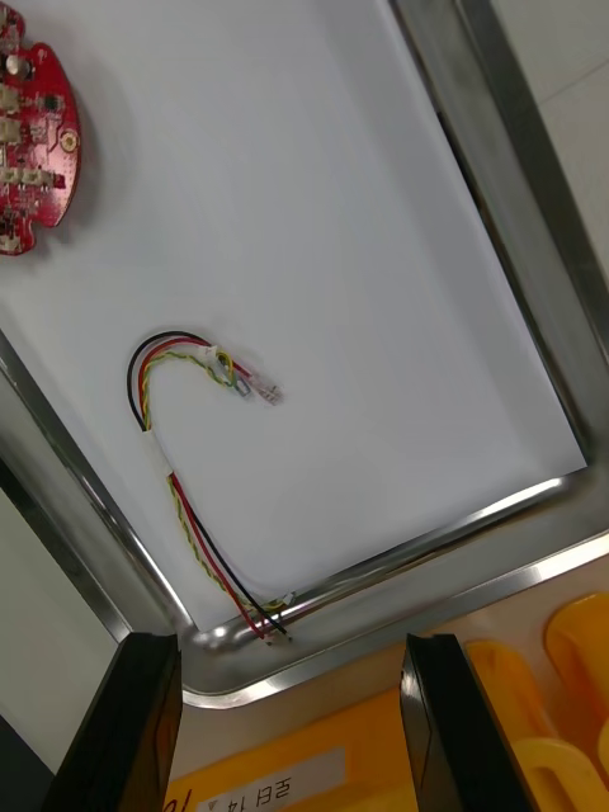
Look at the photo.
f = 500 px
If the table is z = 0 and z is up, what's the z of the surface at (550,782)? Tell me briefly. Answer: Its height is 6.2 cm.
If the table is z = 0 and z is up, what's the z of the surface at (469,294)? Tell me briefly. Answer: It's 0.0 cm up.
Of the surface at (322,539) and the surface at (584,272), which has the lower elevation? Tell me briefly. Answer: It's the surface at (322,539).
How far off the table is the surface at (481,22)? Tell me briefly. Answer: Its height is 3.2 cm.
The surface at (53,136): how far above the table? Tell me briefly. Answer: It's 1.7 cm up.
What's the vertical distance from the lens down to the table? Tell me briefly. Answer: The camera is at 22.6 cm.
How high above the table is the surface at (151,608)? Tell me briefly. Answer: Its height is 2.0 cm.
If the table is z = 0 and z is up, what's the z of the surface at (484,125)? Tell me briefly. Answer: Its height is 1.9 cm.
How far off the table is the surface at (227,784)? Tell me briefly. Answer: Its height is 2.0 cm.
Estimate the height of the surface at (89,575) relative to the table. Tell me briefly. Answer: Its height is 3.4 cm.
